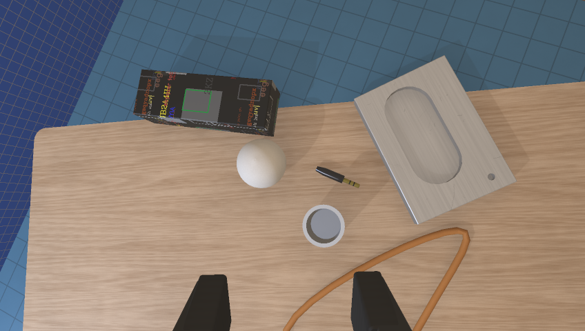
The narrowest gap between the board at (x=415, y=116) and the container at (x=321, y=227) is 5 centimetres.
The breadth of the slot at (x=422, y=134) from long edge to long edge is 4 centimetres.
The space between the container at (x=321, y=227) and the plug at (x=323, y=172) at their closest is 2 centimetres.
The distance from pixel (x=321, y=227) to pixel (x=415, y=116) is 12 centimetres.
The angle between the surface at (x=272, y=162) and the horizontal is 39°.
